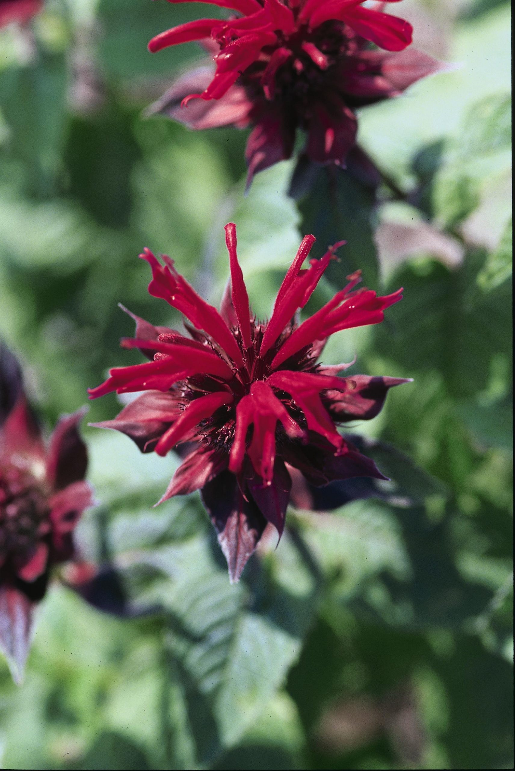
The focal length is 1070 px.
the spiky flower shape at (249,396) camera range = 0.191 m.
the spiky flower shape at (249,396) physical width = 0.064 m.
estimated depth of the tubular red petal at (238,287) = 0.194 m.
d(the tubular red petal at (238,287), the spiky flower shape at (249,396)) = 0.020 m.
